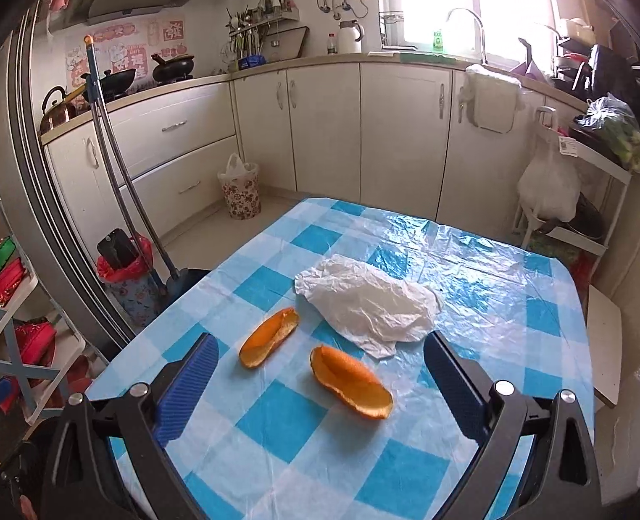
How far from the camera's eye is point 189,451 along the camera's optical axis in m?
0.146

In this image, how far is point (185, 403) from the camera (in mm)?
72

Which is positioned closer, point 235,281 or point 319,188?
point 235,281

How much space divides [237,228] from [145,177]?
548 mm

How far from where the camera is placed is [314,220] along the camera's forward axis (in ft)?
1.348

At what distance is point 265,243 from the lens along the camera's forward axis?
36.9 centimetres

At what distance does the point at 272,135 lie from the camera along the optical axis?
124.4 cm

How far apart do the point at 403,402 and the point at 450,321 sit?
0.106m

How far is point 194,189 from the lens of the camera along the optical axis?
1214 millimetres

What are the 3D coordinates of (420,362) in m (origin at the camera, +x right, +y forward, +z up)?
(0.093, 0.212, -0.094)

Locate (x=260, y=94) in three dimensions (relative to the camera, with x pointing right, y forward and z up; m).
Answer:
(-0.306, 1.113, 0.859)

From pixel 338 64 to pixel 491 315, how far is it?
1091 millimetres

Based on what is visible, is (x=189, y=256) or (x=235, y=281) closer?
(x=235, y=281)

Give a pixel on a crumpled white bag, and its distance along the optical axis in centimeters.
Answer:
[369, 304], 25.0 centimeters

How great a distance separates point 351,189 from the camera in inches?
48.02

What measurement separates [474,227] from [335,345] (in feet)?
3.319

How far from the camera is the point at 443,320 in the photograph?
9.70 inches

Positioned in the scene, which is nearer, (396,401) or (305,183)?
(396,401)
